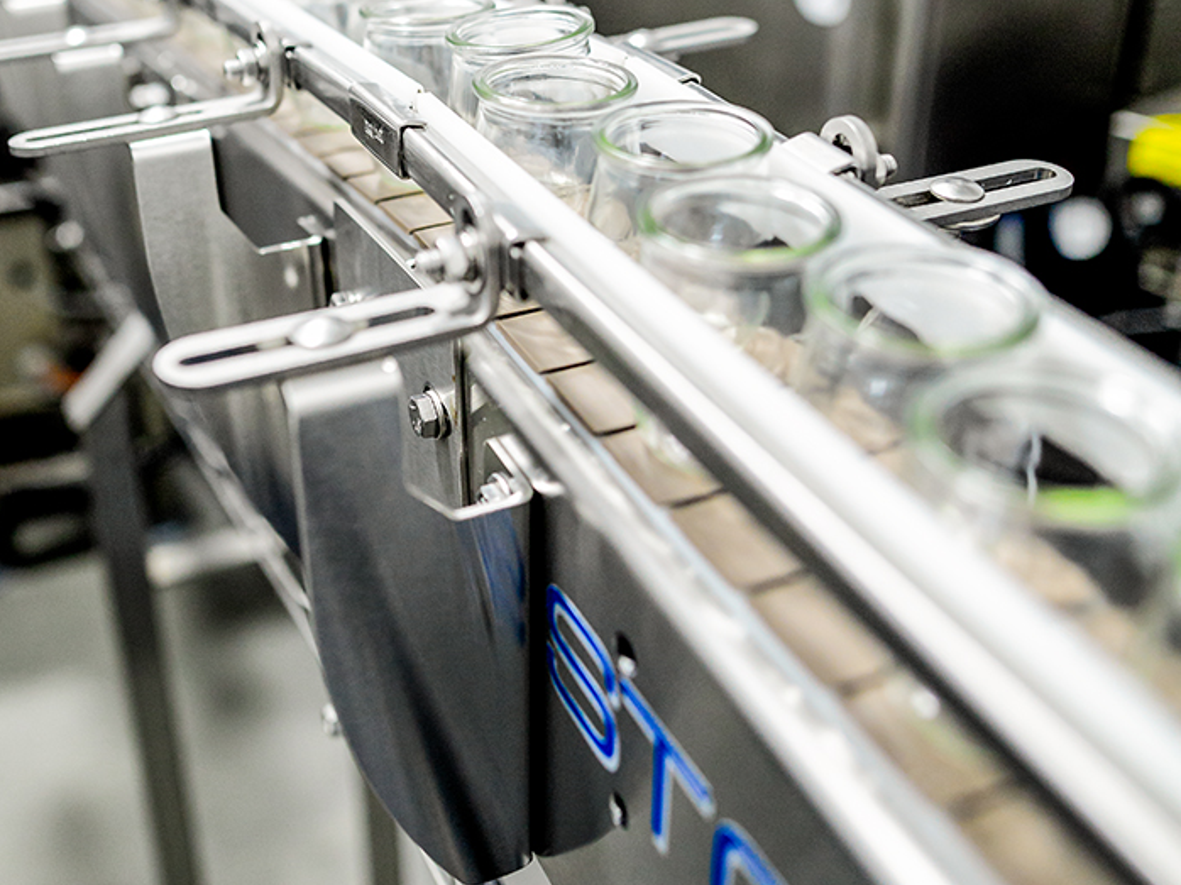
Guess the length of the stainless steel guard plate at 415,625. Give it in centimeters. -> Approximately 21.0 cm
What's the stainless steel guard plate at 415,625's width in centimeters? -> Approximately 8.5 cm
